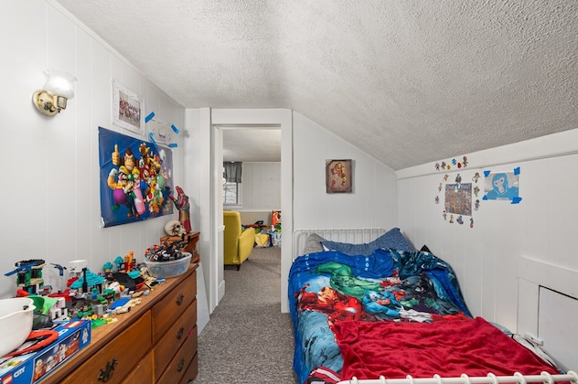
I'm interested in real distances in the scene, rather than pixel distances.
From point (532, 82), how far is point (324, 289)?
1725mm

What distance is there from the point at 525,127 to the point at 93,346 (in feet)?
6.88

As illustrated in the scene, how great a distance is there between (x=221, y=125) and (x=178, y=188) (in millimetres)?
939

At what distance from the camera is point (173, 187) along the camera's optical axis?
2.56m

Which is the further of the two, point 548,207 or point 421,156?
point 421,156

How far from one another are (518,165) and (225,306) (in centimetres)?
301

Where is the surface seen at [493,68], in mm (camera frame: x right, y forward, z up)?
(836, 1067, 506)

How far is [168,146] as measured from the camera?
2.47m

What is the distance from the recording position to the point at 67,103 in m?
1.37

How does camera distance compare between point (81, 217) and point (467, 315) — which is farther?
point (467, 315)

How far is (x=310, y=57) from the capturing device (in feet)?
5.39

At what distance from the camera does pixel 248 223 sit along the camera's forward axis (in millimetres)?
7141

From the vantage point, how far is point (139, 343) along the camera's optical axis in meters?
1.21

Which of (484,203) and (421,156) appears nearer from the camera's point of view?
(484,203)

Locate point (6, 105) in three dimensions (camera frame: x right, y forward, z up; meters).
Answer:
(-1.14, 1.06, 0.35)

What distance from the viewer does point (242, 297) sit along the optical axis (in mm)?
3356

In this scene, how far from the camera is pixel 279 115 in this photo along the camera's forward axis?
2993 mm

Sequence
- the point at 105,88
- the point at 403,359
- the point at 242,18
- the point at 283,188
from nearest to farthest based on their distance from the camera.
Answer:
the point at 403,359 → the point at 242,18 → the point at 105,88 → the point at 283,188

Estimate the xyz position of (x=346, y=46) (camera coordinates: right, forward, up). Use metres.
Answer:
(0.30, 1.37, 0.77)

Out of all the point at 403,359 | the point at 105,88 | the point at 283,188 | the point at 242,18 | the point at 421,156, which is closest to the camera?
the point at 403,359

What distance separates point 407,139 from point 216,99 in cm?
185

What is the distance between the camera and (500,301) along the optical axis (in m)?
1.59

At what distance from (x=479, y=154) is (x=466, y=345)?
1.20 meters
